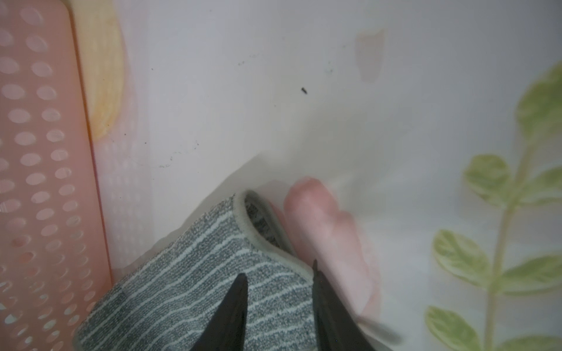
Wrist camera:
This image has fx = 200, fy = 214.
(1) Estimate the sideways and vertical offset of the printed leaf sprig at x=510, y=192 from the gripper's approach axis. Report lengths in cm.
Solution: In the gripper's own frame, pointing the fingers straight at the printed leaf sprig at x=510, y=192 calls for a shift of 10.1 cm to the right and 4.3 cm up.
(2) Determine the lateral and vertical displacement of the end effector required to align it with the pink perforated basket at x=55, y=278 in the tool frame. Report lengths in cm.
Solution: Shift 20.5 cm to the left and 7.3 cm down.
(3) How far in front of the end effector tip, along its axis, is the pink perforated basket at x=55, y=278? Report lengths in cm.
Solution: 5.6 cm more.
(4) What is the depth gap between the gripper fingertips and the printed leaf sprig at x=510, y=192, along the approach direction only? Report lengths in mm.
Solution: Still 12 mm.
